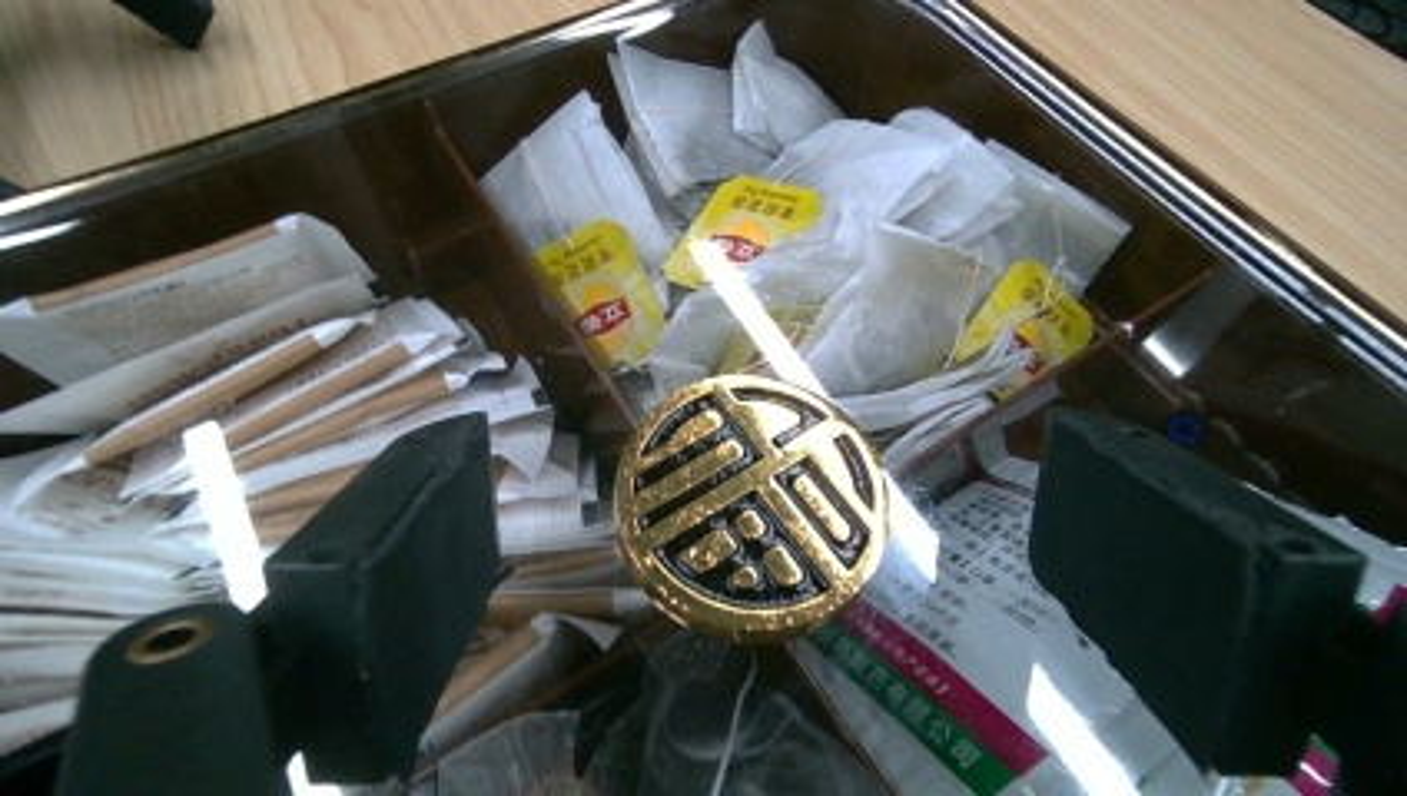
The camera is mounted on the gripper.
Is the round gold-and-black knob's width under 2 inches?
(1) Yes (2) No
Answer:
1
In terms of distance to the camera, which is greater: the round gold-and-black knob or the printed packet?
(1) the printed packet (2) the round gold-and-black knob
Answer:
1
